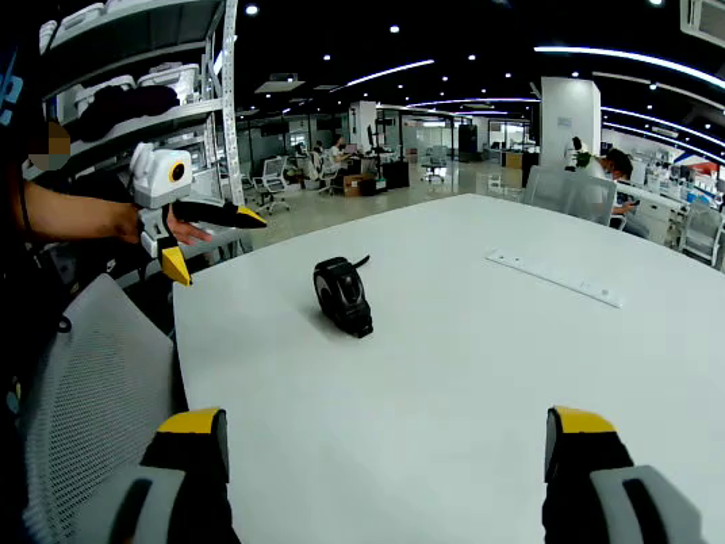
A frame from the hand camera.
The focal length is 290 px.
Prompt: Say the depth of point (591, 186). (Unit: inches)
Response: 34.6

Prompt: Tell me the distance from the viewpoint to the tape measure at pixel (341, 295). (Unit: inches)
Response: 14.0

Prompt: Need the farther of point (447, 180) and point (306, 491) from the camera.
Response: point (447, 180)

Prompt: Tell me how far into the scene point (342, 169) sits, measured from the camera. (Unit: inches)
Response: 210.9

Prompt: How far is point (452, 161) from where the picture was taken (inches)?
Response: 201.6

